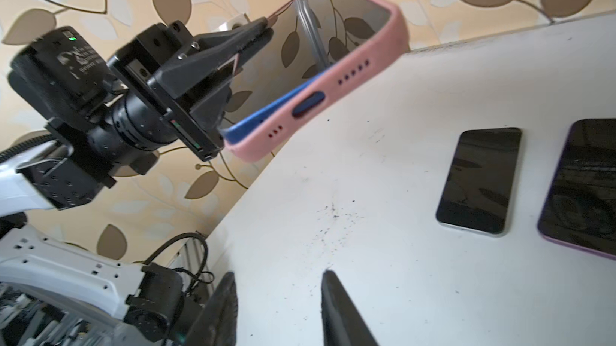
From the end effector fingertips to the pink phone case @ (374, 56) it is 8.2 cm.
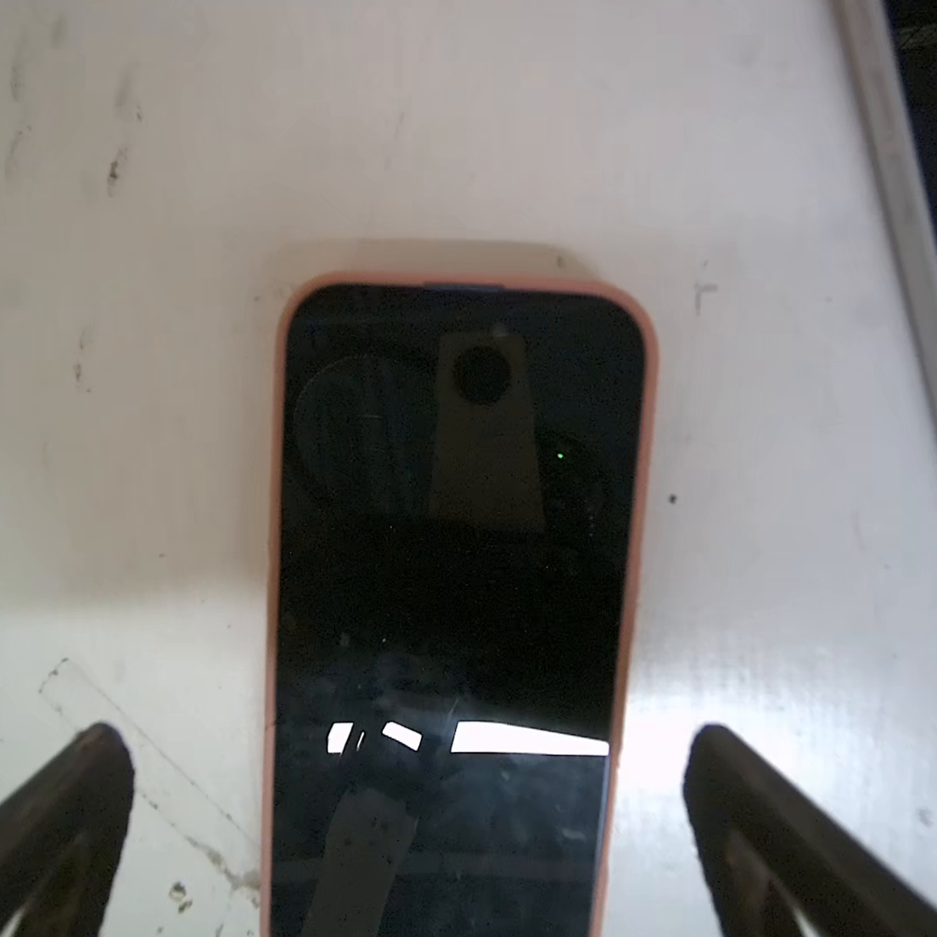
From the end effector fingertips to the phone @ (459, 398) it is 6.1 cm.
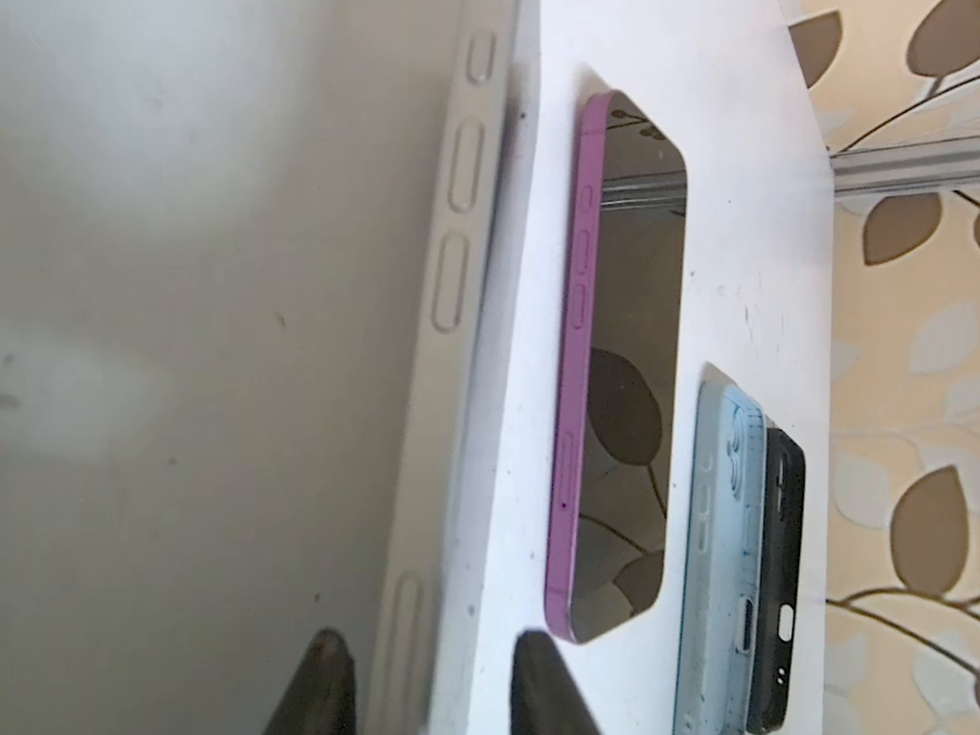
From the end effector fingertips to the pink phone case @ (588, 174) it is 12.9 cm.
